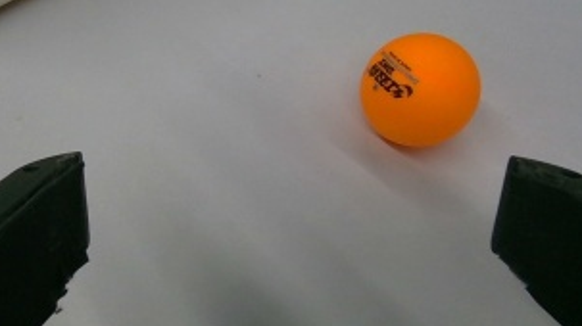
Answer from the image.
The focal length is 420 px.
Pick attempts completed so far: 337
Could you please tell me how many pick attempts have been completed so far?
So far, 337 pick attempts have been completed.
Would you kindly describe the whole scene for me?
An orange ball with dark printed lettering rests on a plain, pale grey surface. Two dark gripper fingers reach in from the left and right edges of the photo, with open space between them. Soft shadows fall across the surface.
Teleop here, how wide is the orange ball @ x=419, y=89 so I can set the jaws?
Maybe 0.038 m.
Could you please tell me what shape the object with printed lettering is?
Round, like a sphere
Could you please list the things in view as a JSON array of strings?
["orange ball", "left gripper finger", "right gripper finger", "pale grey surface"]
